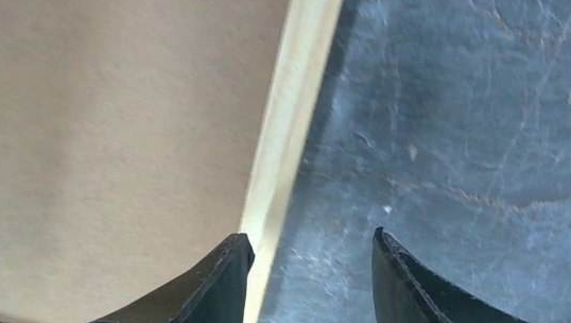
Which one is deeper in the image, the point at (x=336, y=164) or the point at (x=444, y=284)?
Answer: point at (x=336, y=164)
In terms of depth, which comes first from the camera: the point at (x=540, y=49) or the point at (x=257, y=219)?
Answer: point at (x=540, y=49)
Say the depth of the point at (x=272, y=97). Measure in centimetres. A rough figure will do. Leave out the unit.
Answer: 16
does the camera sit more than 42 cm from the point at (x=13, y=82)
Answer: Nope
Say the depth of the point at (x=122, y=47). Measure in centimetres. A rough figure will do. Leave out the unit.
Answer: 17
